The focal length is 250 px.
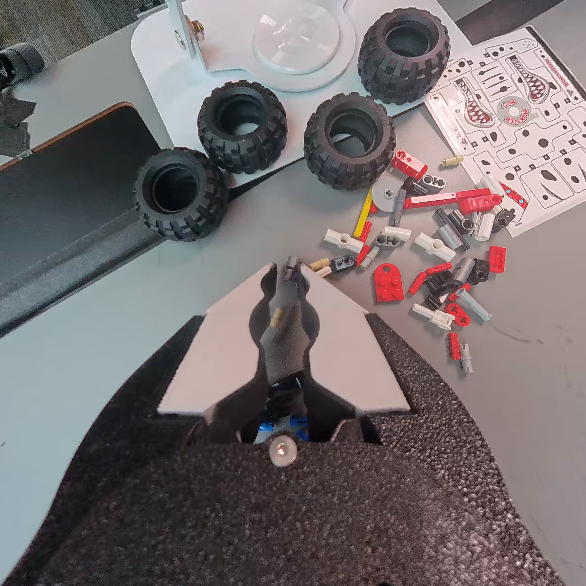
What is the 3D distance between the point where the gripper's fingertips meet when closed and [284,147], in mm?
81

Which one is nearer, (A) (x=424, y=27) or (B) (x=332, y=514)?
(B) (x=332, y=514)

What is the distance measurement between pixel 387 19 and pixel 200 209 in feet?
0.549

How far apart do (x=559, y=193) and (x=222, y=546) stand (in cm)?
24.7

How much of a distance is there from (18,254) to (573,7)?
44.4 cm

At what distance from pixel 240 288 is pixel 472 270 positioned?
0.139 meters

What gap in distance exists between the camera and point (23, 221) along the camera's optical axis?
0.560 ft

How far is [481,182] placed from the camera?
163mm

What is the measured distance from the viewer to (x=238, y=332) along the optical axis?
0.286 feet

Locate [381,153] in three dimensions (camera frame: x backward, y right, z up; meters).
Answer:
(-0.144, 0.052, 0.082)

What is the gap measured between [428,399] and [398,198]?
13.2 centimetres

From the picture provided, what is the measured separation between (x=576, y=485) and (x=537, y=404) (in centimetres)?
4.3

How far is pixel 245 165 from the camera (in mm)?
153

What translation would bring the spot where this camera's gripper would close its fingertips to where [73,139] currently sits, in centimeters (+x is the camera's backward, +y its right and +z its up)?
(-2.9, -16.2, 9.8)

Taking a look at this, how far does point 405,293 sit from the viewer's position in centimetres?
15.4

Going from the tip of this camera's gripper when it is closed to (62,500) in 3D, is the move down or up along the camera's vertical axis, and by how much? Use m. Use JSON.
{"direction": "down", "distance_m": 0.054}

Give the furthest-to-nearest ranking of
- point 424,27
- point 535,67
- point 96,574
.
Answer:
point 535,67
point 424,27
point 96,574

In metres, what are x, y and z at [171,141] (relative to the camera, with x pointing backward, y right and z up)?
(-0.180, -0.089, 0.111)

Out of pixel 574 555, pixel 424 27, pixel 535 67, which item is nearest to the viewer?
pixel 574 555

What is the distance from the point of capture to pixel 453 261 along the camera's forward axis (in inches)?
6.17

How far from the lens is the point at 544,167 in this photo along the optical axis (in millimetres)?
165

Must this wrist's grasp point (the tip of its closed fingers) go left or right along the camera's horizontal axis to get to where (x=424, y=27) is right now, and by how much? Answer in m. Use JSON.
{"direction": "right", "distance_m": 0.083}

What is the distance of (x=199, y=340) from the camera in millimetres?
84

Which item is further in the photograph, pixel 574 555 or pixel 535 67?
pixel 535 67

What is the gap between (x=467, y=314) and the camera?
0.494ft

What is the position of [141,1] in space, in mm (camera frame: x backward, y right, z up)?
(-1098, -678, 1302)
